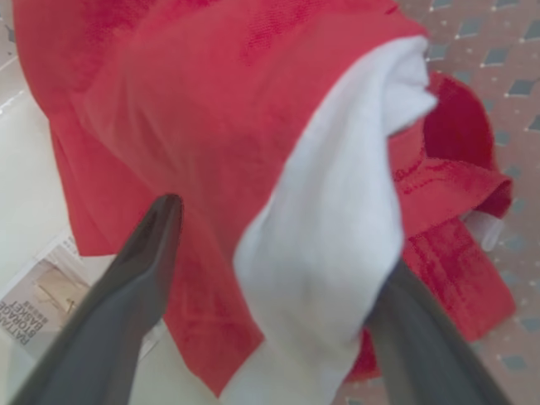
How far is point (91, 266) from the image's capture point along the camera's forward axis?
180 millimetres

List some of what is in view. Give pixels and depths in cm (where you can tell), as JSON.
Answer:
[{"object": "barcode sticker", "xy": [36, 301], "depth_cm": 17.7}, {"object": "white panel", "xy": [330, 221]}]

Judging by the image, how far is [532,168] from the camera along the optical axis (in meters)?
0.12

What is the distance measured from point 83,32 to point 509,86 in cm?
13.6

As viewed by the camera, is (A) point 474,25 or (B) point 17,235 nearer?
(A) point 474,25

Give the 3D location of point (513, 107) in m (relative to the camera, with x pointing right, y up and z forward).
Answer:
(0.076, 0.030, 0.123)

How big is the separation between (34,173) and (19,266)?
4.1cm

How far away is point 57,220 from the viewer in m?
0.18

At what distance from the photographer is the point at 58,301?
179mm

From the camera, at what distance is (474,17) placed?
0.12 metres

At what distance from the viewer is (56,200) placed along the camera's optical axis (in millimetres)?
181

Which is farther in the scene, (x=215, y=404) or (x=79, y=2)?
(x=215, y=404)

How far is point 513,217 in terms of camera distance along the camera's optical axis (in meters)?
0.13

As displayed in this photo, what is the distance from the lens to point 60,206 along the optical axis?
0.596 ft

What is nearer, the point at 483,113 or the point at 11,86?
the point at 483,113

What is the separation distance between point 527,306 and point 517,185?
0.04m

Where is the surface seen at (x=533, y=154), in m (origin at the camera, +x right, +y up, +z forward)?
(0.082, 0.015, 0.122)

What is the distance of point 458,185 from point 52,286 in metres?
0.17
